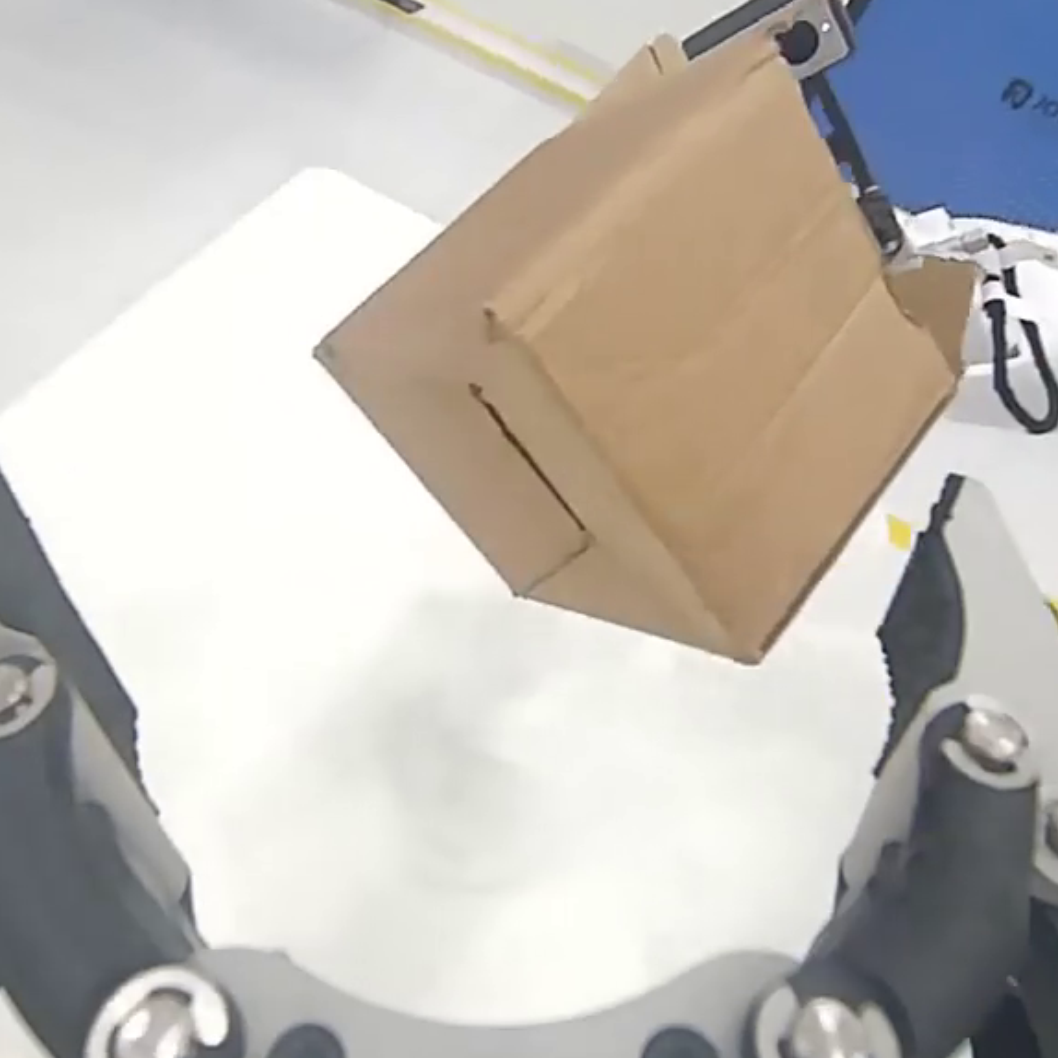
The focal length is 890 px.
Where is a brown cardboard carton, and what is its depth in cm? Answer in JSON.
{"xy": [658, 375], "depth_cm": 13.6}
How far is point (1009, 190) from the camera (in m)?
2.961
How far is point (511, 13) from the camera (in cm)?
307.4
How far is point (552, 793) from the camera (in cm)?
44.3
